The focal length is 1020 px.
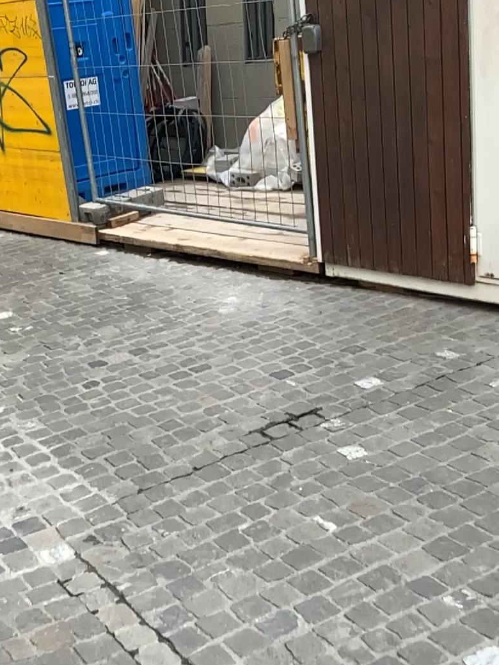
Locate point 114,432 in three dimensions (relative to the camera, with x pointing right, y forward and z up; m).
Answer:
(-0.51, 3.85, -0.38)

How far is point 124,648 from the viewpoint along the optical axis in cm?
257

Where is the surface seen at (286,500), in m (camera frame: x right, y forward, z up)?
(0.12, 3.25, -0.53)

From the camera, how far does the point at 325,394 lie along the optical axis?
13.2 ft

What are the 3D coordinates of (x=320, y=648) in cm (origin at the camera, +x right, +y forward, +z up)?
(17, 252, -77)

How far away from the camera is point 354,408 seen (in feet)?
12.7

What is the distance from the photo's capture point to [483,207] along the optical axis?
4.64m

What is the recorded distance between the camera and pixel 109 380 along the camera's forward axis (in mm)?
4360

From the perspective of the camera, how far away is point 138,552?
3.01 metres

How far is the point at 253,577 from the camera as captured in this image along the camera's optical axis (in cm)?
284

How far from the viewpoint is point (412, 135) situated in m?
4.79

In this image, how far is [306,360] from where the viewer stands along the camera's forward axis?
4393mm
